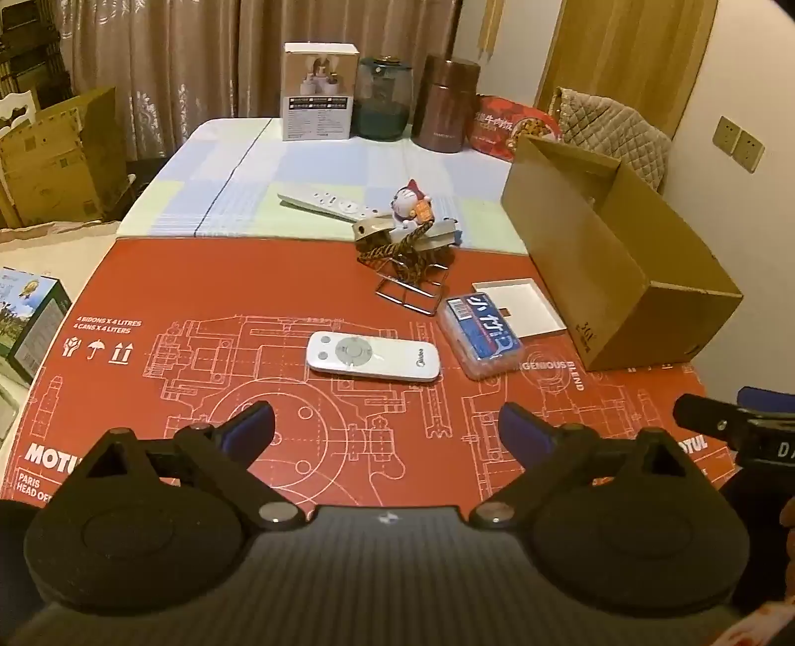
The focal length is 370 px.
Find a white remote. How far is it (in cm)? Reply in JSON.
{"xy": [372, 355], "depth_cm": 32.6}
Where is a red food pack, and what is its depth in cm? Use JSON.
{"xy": [512, 126], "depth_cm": 67.3}
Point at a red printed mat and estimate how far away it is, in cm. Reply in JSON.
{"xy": [198, 377], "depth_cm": 29.8}
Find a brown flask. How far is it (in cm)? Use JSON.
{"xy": [446, 102], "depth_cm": 61.8}
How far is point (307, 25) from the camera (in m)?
1.162
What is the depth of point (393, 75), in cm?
59.1
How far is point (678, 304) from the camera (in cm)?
29.1
